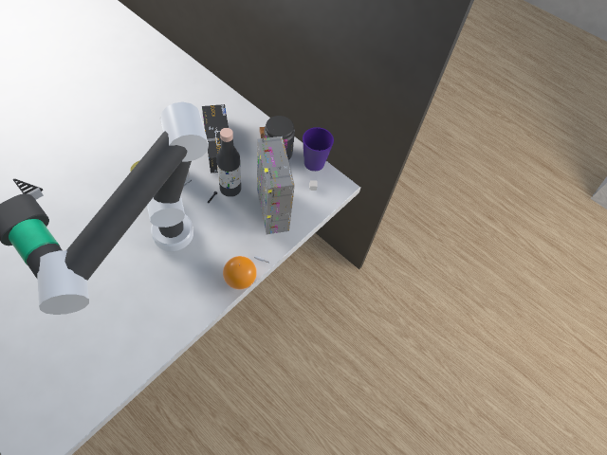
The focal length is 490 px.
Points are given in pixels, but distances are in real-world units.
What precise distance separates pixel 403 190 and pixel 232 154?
1.453 metres

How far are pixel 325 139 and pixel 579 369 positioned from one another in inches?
61.95

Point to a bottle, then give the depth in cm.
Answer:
[229,165], 125.0 cm

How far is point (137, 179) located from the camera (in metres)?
0.918

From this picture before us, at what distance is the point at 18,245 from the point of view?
0.884 m

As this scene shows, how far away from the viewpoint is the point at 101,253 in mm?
888

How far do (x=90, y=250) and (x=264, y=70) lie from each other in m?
1.143

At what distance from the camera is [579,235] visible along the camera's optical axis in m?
2.466

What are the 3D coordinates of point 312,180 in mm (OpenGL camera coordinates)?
(25, 133, -1397)

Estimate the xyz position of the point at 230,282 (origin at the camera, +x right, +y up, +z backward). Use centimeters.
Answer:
(-17.3, -13.0, -118.2)

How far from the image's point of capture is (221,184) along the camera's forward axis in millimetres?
1332

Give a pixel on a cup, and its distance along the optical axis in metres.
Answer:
(319, 143), 1.428 metres

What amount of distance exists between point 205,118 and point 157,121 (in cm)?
16.9

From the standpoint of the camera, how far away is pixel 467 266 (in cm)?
232.0

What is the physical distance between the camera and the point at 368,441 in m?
1.893

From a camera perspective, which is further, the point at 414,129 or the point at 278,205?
the point at 414,129

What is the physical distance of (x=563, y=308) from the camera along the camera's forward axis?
2.251 m

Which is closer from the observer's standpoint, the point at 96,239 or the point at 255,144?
the point at 96,239

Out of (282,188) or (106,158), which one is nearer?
(282,188)

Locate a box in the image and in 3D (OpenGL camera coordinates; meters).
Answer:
[274, 184], at (-0.067, 0.100, -1.142)
